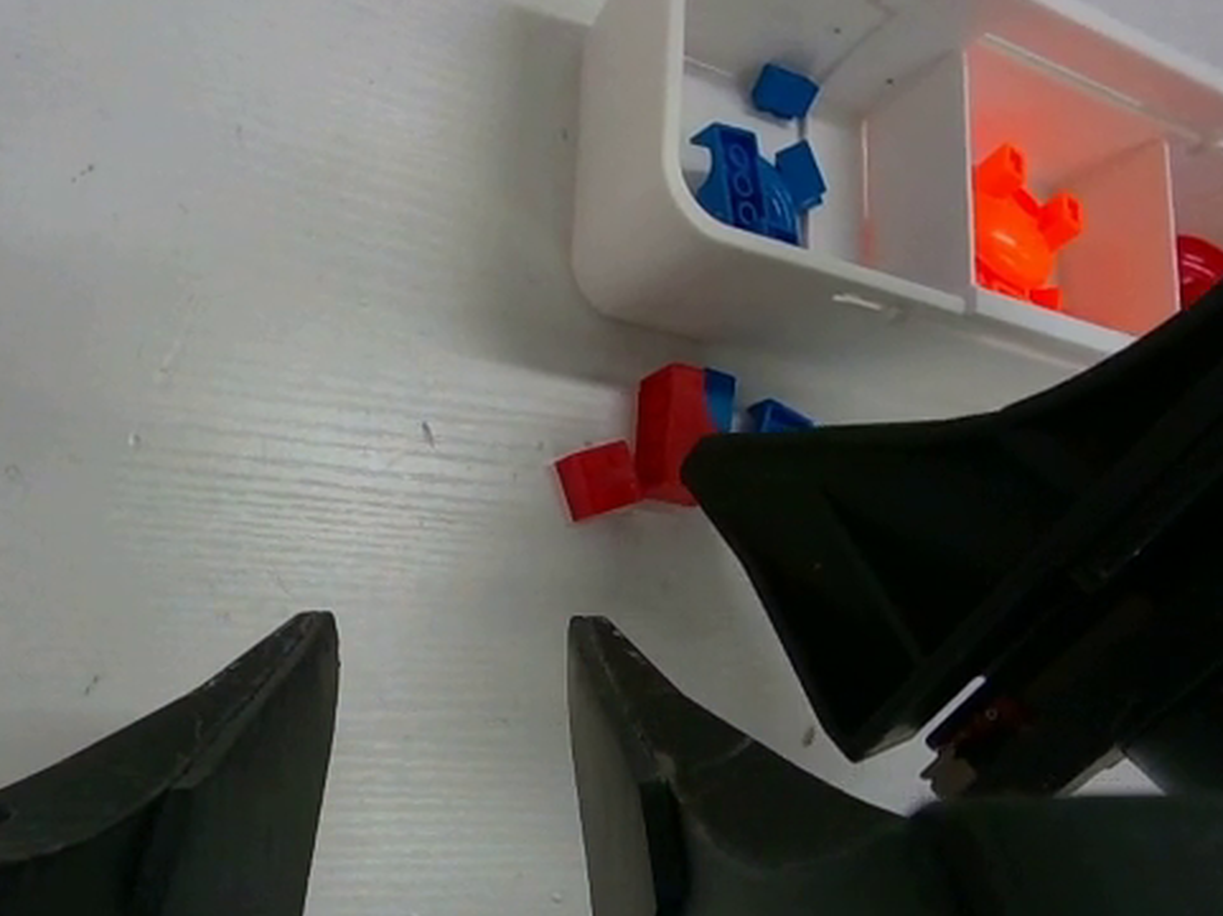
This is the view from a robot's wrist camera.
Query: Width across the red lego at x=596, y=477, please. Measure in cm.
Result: 1.8
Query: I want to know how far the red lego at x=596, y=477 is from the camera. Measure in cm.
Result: 24.1
